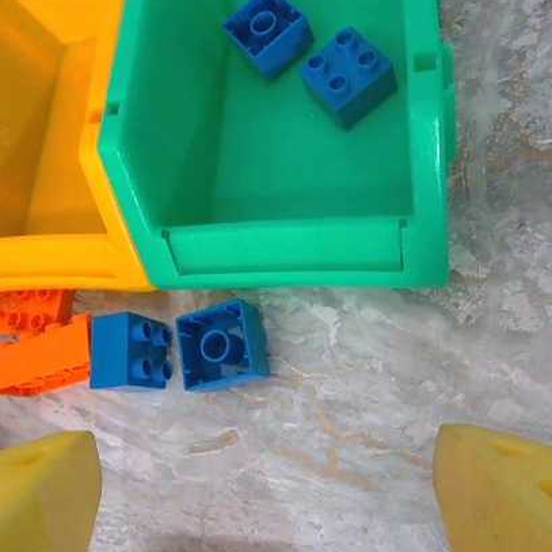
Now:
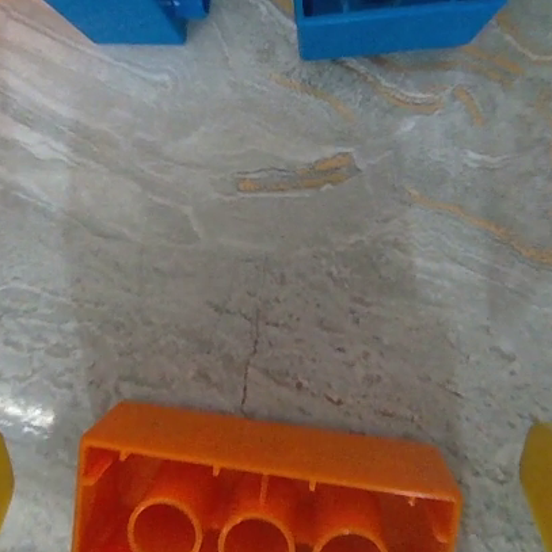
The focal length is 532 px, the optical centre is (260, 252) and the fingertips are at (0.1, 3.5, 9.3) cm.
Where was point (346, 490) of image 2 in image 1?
out of view
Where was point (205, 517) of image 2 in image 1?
out of view
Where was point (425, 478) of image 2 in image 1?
out of view
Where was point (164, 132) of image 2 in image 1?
[159, 428]
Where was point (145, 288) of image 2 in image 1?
[155, 505]
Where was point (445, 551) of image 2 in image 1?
out of view
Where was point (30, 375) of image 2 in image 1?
out of view
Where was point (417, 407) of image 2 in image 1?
out of view
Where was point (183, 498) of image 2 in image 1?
out of view
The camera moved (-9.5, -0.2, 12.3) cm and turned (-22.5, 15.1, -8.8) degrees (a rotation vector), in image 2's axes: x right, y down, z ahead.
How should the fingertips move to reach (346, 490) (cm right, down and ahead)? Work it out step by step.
Same point in image 1: out of view, so can't triangulate
Estimated depth ≈ 9.4 cm
Right of the camera = (x - centre x) · depth / focal length = (346 - 260) · 9.4 / 532 = 1.5 cm
Down from the camera = (y - centre y) · depth / focal length = (490 - 252) · 9.4 / 532 = 4.2 cm
Offset = (right, down, depth) - fingertips = (1.5, 4.2, 9.4) - (0.1, 3.5, 9.3) = (1.4, 0.7, 0.1) cm
Between the fingers? yes
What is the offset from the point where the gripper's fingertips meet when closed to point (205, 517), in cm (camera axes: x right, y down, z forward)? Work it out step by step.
Same point in image 1: out of view, so can't triangulate
Estimated depth ≈ 9.2 cm
Right of the camera = (x - centre x) · depth / focal length = (205 - 260) · 9.2 / 532 = -1.0 cm
Down from the camera = (y - centre y) · depth / focal length = (517 - 252) · 9.2 / 532 = 4.6 cm
Offset = (right, down, depth) - fingertips = (-1.0, 4.6, 9.2) - (0.1, 3.5, 9.3) = (-1.1, 1.1, -0.1) cm
Between the fingers? yes
